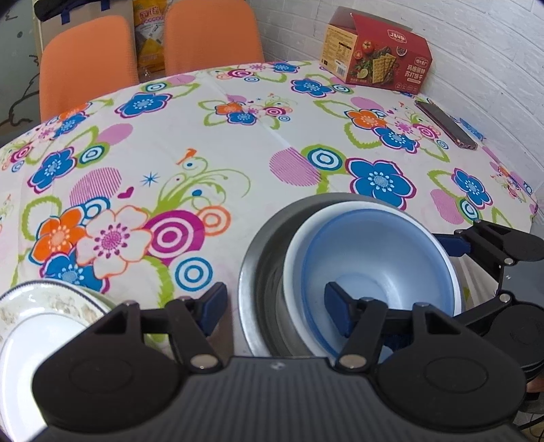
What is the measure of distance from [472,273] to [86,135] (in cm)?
48.8

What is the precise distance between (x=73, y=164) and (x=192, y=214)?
185 millimetres

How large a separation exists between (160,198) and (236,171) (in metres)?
0.076

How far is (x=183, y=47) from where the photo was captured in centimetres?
64.2

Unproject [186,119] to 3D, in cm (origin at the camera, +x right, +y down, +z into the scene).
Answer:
(-11.9, -13.4, 28.4)

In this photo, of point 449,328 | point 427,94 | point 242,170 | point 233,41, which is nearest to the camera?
point 449,328

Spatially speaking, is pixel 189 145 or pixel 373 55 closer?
pixel 189 145

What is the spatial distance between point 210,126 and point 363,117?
8.99 inches

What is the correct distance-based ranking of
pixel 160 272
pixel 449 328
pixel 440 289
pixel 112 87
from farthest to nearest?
pixel 112 87, pixel 160 272, pixel 440 289, pixel 449 328

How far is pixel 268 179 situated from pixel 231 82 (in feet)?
0.835

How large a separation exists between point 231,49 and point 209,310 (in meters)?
0.933

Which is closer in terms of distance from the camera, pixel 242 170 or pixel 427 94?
pixel 242 170

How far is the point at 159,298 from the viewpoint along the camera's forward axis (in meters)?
0.151

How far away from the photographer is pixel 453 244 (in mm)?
166

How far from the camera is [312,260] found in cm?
14.6

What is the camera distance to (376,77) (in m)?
0.436

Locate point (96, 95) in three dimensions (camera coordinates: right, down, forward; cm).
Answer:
(-58.3, -41.3, 55.7)

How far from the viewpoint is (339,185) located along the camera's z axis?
9.56 inches

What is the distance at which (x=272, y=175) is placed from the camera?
0.782 feet

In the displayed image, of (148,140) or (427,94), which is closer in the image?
(148,140)

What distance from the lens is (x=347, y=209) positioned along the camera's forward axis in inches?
5.87

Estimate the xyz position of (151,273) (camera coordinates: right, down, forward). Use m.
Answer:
(-0.092, 0.034, 0.162)

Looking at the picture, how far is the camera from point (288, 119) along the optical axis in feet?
1.013
